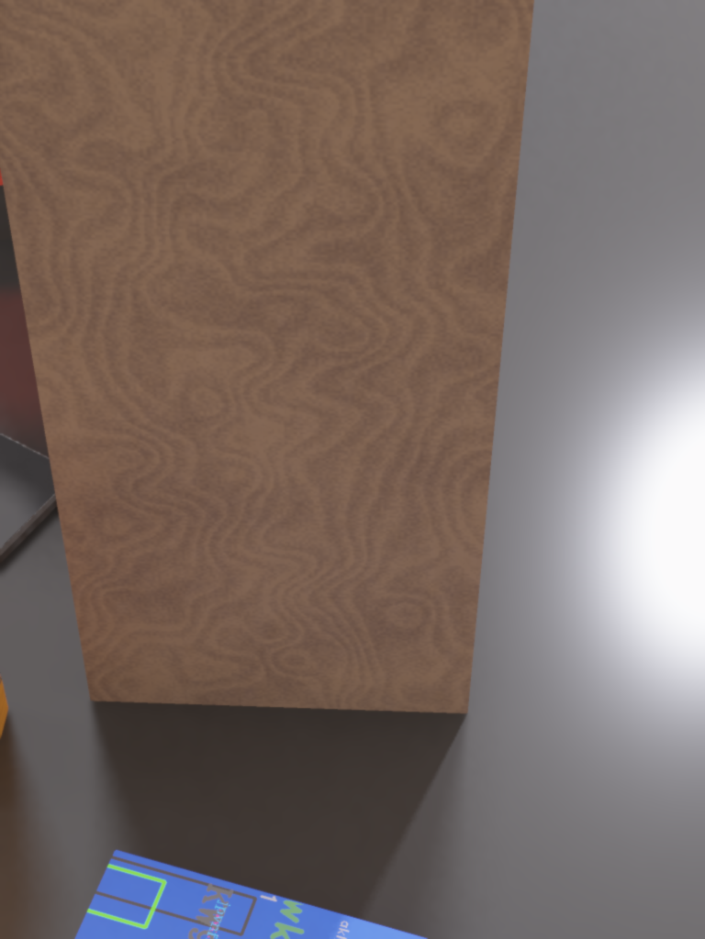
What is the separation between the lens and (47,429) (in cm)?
71.8

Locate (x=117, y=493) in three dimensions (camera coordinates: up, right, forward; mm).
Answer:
(-10, -94, 745)

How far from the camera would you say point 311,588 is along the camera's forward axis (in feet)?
2.577

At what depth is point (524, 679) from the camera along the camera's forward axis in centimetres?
86.3

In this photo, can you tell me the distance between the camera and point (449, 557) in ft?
2.517

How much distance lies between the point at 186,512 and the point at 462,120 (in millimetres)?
224

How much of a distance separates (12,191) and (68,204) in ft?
0.063

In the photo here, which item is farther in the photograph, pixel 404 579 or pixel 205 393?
pixel 404 579

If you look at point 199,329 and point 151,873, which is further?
point 151,873

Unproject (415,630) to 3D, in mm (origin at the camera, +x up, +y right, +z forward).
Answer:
(-70, 27, 805)

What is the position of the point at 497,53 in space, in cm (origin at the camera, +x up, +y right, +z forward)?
(13.0, 4.6, 58.2)

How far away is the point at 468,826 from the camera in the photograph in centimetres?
81.0

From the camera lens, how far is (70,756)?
32.77 inches

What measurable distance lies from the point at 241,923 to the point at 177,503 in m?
0.172

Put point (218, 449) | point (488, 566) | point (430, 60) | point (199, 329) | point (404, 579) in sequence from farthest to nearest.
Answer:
1. point (488, 566)
2. point (404, 579)
3. point (218, 449)
4. point (199, 329)
5. point (430, 60)

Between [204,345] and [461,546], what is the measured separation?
14.9 centimetres

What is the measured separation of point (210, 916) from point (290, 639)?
127 mm

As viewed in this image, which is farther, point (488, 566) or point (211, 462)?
point (488, 566)

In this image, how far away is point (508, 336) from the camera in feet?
3.336

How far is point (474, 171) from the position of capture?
61.7 centimetres

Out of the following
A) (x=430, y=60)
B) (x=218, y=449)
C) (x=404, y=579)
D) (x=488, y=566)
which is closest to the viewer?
(x=430, y=60)

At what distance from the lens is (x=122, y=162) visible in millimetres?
619

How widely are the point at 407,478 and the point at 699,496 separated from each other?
259mm
